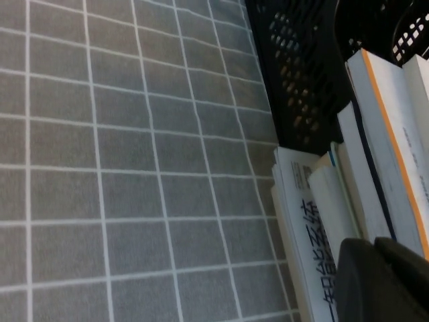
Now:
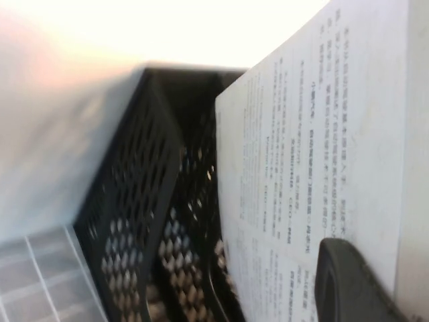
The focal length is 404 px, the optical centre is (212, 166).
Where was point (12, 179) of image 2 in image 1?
out of view
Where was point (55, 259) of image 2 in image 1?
[217, 10]
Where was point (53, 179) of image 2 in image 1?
out of view
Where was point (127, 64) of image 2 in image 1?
out of view
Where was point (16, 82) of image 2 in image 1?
out of view
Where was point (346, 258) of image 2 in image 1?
on the gripper
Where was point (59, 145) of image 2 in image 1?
out of view
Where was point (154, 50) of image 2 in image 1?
out of view
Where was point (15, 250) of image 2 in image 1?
out of view
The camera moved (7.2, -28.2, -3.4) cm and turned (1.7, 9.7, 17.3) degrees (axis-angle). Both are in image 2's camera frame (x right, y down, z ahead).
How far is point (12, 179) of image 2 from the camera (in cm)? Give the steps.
Same point in image 1: out of view, so can't triangulate
Depth ~ 40.1 cm
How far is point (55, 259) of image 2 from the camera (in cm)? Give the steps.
Same point in image 1: (217, 10)
Lens distortion: small
Corrected for the turn = (217, 10) rotated by (-1.7, -9.7, -17.3) degrees = (104, 36)
Shift in y = 36 - 259 = -223 px
Pixels from centre = 36 - 166 = -130 px
Depth = (focal length * move down - pixels from centre * move ahead) / shift = (404 * (-28.2) - (-130) * (-3.4)) / (-223) = (-11392.8 - 442) / (-223) = -11834.8 / (-223) = 53.1 cm
